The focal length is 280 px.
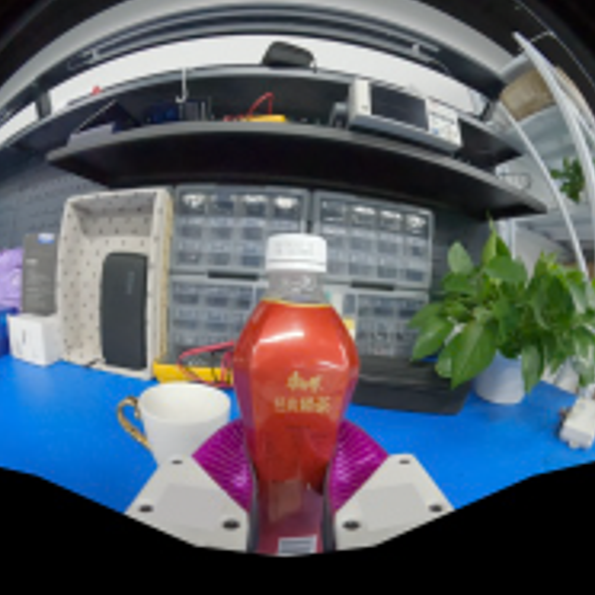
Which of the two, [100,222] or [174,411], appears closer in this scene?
[174,411]

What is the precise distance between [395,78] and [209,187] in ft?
2.453

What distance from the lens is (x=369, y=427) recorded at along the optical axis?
0.372m

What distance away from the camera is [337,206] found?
1.779 feet

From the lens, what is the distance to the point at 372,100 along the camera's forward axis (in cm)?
36.0

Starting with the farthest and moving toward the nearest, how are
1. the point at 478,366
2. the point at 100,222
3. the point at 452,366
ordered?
the point at 100,222
the point at 452,366
the point at 478,366

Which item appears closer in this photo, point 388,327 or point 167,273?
point 167,273

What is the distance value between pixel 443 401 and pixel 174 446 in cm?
40.3

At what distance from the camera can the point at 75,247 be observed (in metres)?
0.462

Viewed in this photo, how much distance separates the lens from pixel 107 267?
434mm

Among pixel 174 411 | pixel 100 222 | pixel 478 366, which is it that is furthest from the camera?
pixel 100 222

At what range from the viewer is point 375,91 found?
1.169ft

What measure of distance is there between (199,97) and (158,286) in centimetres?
49.6

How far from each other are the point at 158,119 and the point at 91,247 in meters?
0.362

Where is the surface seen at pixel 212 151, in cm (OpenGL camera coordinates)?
(-16.6, 29.2, -48.7)

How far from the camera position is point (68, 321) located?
0.454m

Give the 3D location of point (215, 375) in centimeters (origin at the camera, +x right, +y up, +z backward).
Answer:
(-14.0, -13.5, -45.5)

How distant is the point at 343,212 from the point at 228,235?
23.6 cm

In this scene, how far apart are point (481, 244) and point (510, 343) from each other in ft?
1.686

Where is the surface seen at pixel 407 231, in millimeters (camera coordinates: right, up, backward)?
(241, 143, -564)

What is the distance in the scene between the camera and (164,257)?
487 millimetres

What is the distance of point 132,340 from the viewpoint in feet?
1.482
